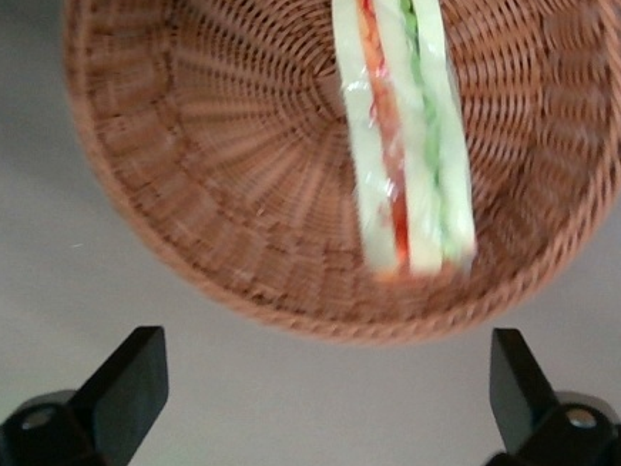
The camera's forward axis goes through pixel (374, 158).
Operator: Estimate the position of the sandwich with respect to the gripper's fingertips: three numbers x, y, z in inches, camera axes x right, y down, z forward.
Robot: (0.9, -2.7, 2.8)
